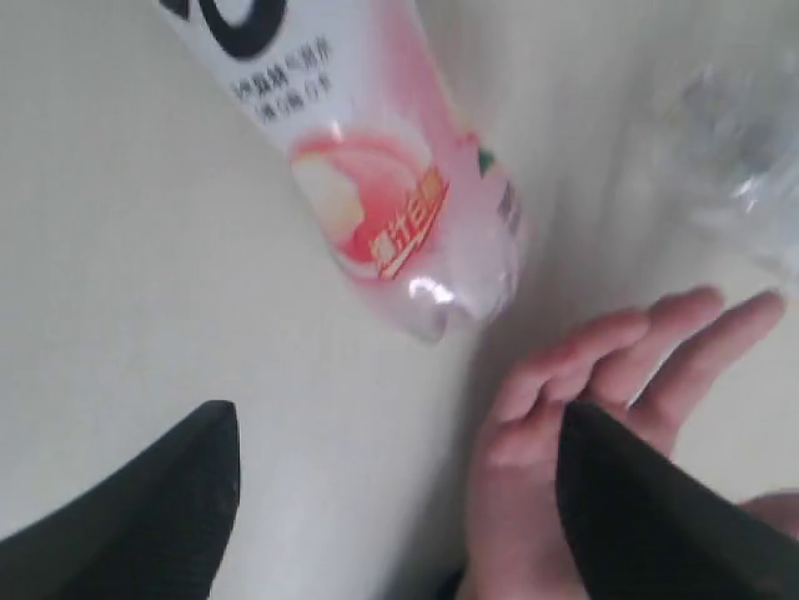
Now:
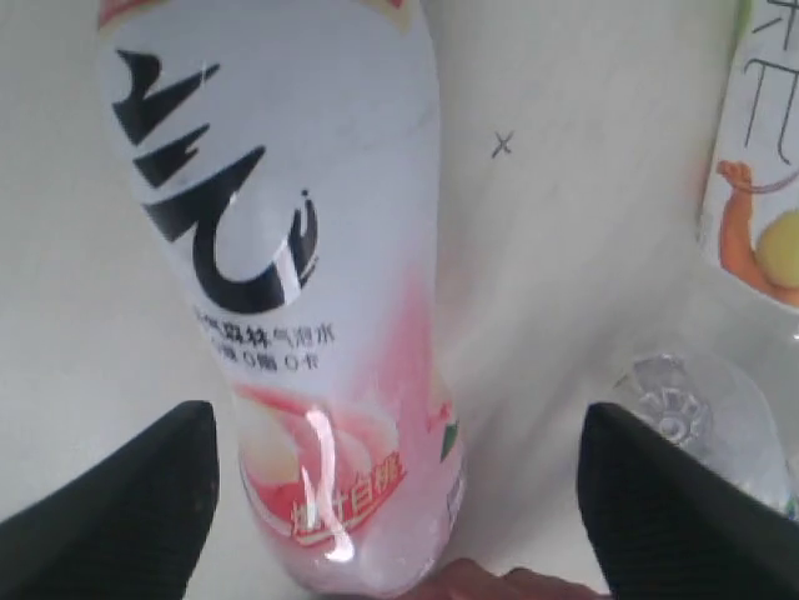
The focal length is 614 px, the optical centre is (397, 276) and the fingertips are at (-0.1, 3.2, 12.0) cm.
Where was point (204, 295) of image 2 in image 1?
[227, 52]
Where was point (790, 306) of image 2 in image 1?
out of view
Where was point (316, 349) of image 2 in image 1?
[323, 66]
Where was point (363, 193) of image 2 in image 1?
out of view
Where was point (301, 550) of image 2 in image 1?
[391, 284]
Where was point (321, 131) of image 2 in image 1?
out of view
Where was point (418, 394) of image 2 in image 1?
[436, 113]
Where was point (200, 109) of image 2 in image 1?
out of view
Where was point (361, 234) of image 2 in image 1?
out of view
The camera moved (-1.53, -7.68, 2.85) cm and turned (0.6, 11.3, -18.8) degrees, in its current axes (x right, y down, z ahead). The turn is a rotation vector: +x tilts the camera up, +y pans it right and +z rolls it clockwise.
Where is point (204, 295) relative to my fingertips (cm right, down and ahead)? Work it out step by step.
Same point in image 1: (227, 52)
Lens distortion: small
Corrected for the turn = (227, 52) rotated by (-0.6, -11.3, 18.8) degrees = (179, -21)
Shift in y = -21 - 295 = -316 px
Pixels from centre = -21 - 276 = -297 px
Depth = (focal length · move down - pixels from centre · move ahead) / shift = (614 · (-7.68) - (-297) · 2.85) / (-316) = (-4715.52 - (-846.45)) / (-316) = -3869.07 / (-316) = 12.2 cm
Right of the camera = (x - centre x) · depth / focal length = (204 - 397) · 12.2 / 614 = -3.8 cm
Down from the camera = (y - centre y) · depth / focal length = (295 - 276) · 12.2 / 614 = 0.4 cm
Offset = (right, down, depth) - fingertips = (-3.8, 0.4, 12.2) - (-0.1, 3.2, 12.0) = (-3.7, -2.8, 0.2) cm
Would closing now pinch that exact spot? no
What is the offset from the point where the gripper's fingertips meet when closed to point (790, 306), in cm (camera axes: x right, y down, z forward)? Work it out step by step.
Same point in image 1: out of view, so can't triangulate
Depth ≈ 20.0 cm
Right of the camera ≈ 12.6 cm
Down from the camera ≈ 1.0 cm
Offset = (right, down, depth) - fingertips = (12.6, 1.0, 20.0) - (-0.1, 3.2, 12.0) = (12.7, -2.2, 8.0) cm
Would closing now pinch that exact spot? no
